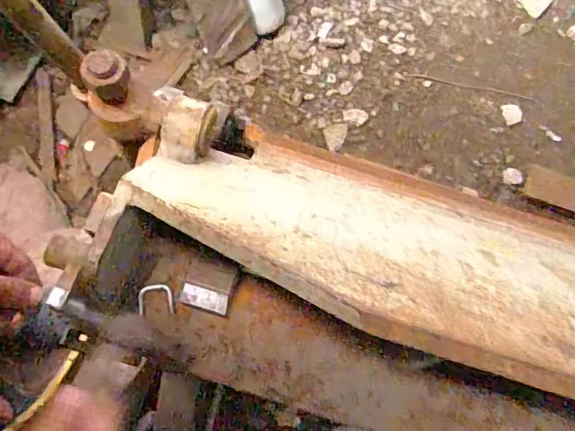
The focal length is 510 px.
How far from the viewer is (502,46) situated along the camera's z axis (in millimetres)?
1630

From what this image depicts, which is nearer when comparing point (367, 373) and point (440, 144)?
point (367, 373)

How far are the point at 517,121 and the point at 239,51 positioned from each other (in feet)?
2.789

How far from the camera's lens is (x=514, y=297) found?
0.406 metres

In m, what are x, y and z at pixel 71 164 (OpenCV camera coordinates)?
(-0.584, -0.138, 1.367)

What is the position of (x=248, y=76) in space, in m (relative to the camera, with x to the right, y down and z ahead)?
(-0.117, -0.418, 1.526)

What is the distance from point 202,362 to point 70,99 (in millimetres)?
1189

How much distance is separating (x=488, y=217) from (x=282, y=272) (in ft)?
1.082

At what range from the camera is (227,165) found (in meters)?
0.503

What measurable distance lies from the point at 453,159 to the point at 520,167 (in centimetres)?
19.3

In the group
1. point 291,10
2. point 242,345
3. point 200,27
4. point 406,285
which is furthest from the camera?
point 291,10

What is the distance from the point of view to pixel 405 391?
0.473 meters

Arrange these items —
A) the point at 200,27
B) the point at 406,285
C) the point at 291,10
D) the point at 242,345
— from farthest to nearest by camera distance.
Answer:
1. the point at 291,10
2. the point at 200,27
3. the point at 242,345
4. the point at 406,285

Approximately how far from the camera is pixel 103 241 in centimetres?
38.7

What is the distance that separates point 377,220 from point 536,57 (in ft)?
4.731

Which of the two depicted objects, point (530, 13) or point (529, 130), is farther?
point (530, 13)

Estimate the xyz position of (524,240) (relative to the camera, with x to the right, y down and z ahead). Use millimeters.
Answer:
(257, 27, 552)

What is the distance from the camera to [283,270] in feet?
1.130

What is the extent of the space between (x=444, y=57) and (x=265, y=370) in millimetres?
1399

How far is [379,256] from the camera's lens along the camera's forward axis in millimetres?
406

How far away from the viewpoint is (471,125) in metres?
1.502

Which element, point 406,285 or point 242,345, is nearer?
point 406,285

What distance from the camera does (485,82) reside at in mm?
1562
